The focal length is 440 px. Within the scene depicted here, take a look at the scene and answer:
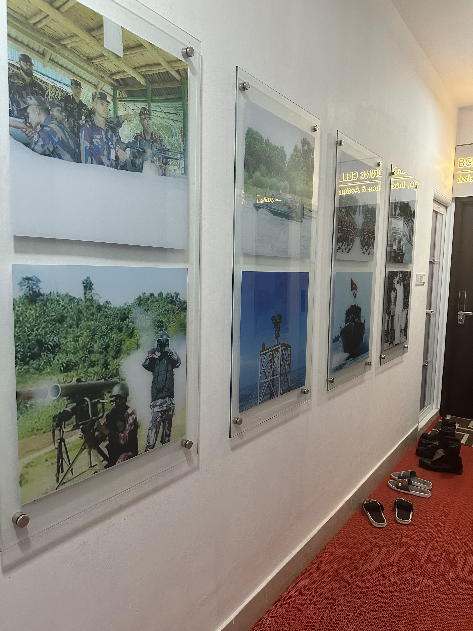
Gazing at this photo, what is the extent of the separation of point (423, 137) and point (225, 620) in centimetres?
342

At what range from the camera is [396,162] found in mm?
2924

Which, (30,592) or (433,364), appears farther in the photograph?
(433,364)

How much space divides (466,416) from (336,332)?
10.3ft

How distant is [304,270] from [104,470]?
1.20 m

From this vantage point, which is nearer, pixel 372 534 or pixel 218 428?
pixel 218 428

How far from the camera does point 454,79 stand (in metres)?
3.65

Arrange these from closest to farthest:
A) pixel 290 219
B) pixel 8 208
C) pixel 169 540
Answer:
pixel 8 208 < pixel 169 540 < pixel 290 219

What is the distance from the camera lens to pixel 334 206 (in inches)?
84.9

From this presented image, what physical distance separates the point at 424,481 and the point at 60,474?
2.86 metres

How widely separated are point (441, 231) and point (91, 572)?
4381 millimetres

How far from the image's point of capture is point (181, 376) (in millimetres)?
1354

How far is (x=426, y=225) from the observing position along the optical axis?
3646mm

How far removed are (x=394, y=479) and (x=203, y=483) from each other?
2197mm

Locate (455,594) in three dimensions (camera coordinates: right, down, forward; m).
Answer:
(1.02, 1.31, 2.05)

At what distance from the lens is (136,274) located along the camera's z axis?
1162 millimetres

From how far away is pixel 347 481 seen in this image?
2613 millimetres

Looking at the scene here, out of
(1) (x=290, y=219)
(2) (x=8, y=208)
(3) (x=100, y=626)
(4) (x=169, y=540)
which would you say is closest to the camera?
(2) (x=8, y=208)

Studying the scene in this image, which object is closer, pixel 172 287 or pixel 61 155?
pixel 61 155

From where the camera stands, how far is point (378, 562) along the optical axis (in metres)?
2.26

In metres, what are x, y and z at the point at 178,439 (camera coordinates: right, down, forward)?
(-0.18, 0.39, 1.37)

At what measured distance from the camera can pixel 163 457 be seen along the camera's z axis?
1.32 m

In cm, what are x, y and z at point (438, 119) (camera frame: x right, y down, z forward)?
(171, -166, 371)
